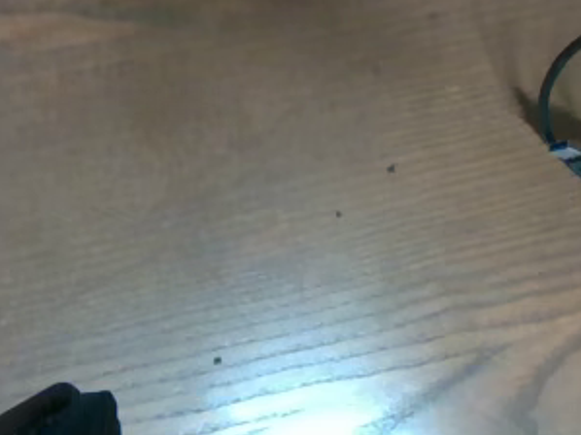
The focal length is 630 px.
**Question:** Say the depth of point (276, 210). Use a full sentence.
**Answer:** Relative to the camera, point (276, 210) sits at a depth of 0.287 m.

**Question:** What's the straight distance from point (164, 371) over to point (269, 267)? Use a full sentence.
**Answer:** A straight line from point (164, 371) to point (269, 267) would be 0.063 m long.

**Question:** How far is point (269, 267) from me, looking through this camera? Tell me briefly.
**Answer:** The image puts point (269, 267) at a depth of 0.288 m.

